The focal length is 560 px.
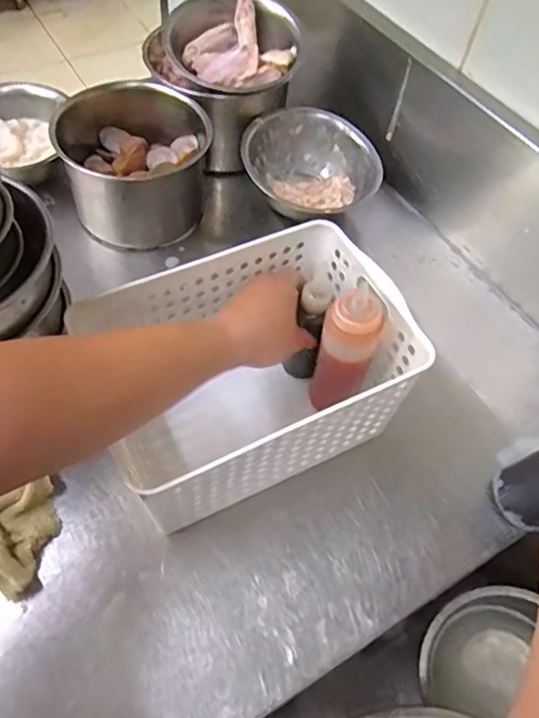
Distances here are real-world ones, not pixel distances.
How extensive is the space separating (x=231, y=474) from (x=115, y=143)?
0.497m

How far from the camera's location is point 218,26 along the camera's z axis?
72.7 cm

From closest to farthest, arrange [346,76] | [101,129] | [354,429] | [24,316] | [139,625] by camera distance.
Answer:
[24,316] → [139,625] → [354,429] → [101,129] → [346,76]

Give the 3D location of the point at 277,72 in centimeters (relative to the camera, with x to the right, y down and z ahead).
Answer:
(1.0, -35.7, 69.9)

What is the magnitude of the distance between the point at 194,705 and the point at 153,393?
0.818 feet

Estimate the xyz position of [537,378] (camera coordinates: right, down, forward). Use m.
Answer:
(0.289, 0.021, 0.620)

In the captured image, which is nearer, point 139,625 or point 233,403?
point 139,625

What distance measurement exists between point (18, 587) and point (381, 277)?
40.1cm

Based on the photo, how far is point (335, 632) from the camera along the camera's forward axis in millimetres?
466

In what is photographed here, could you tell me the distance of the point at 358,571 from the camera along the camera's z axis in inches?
19.52

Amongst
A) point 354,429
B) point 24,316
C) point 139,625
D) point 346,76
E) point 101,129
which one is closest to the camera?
point 24,316

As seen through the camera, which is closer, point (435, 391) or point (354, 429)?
point (354, 429)

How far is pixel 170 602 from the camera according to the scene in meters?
0.472

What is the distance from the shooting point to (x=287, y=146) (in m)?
0.749

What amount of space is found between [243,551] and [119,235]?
399 mm

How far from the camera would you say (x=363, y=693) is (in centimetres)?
70.4

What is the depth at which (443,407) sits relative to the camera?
59.3cm

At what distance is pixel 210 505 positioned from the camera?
485 mm

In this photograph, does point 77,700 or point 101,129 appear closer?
point 77,700

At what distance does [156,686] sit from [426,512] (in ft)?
0.908

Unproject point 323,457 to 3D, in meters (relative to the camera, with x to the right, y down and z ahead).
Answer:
(0.050, 0.091, 0.527)

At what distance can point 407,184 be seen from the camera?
2.461ft

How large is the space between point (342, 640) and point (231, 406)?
233mm
